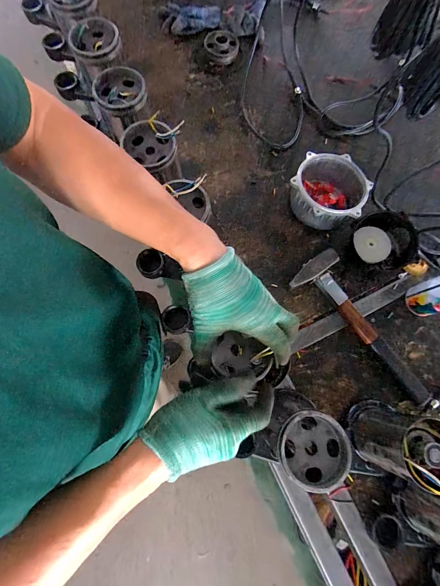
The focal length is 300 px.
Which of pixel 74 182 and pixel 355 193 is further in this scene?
pixel 355 193

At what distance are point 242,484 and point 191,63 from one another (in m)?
1.486

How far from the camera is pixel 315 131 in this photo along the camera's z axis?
749mm

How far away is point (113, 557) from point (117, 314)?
134.2 cm

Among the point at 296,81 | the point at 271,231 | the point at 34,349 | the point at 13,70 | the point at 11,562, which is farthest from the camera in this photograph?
the point at 296,81

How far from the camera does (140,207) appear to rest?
1.042 feet

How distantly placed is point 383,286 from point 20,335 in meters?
0.649

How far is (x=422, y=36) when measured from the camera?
1.388 ft

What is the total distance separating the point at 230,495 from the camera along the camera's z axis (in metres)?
1.224

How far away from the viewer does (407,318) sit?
0.615 metres

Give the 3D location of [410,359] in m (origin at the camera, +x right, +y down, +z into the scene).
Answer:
(0.382, 0.133, 0.595)

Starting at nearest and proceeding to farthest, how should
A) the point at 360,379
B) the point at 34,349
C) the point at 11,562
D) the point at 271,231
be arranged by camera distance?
the point at 34,349, the point at 11,562, the point at 360,379, the point at 271,231

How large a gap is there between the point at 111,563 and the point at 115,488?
1295 mm

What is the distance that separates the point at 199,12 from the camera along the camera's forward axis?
2.596ft

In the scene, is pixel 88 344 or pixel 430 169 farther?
pixel 430 169

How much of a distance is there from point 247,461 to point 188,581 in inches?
18.23

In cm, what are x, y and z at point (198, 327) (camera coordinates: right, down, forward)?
(-2.4, 3.9, 33.6)

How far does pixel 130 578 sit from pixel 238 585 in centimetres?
41.3

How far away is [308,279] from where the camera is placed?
0.601m

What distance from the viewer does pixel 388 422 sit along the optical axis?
19.09 inches

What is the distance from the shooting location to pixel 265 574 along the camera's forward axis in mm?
1119

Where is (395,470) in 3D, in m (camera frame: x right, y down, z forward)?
(0.258, 0.260, 0.435)

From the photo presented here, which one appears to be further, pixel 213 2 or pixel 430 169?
pixel 213 2
